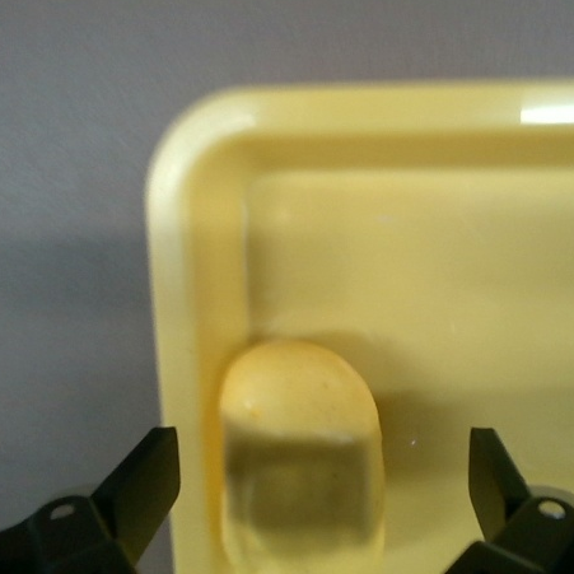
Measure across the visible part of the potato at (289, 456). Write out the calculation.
True size ~ 5.7 cm
Opposite edges: (222, 456), (382, 456)
Apparent size = 382 - 222 = 160 px
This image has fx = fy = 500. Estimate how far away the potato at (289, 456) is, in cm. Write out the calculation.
Depth = focal length * true size / apparent size = 500 * 5.7 / 160 = 17.8 cm
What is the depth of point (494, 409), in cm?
19.8
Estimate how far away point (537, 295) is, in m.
0.19
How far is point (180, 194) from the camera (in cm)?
17.4
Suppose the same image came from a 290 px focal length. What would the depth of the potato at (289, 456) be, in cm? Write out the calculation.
Depth = focal length * true size / apparent size = 290 * 5.7 / 160 = 10.3 cm
